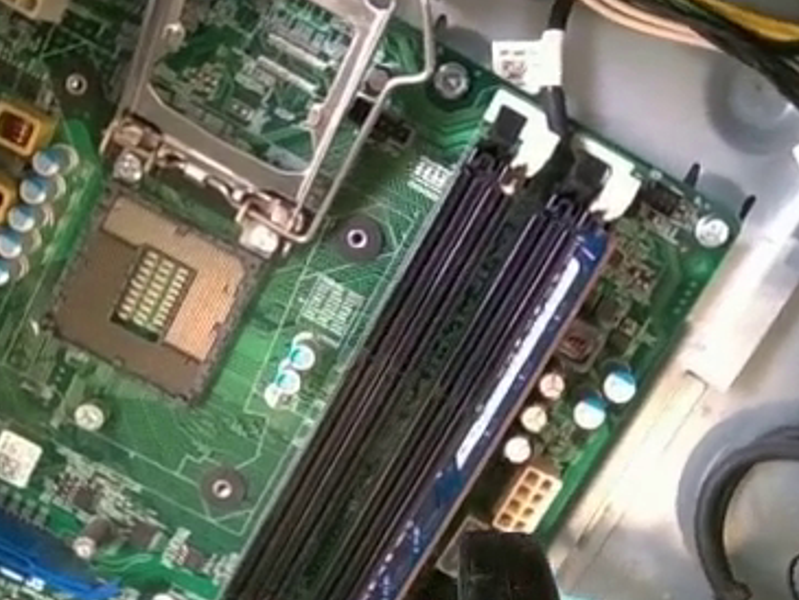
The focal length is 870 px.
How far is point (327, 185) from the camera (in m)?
0.205
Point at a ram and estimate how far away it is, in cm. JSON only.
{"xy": [473, 417], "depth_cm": 20.6}
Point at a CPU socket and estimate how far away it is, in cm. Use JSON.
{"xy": [158, 285], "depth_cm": 21.3}
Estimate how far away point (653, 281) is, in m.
0.213
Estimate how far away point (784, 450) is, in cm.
22.7
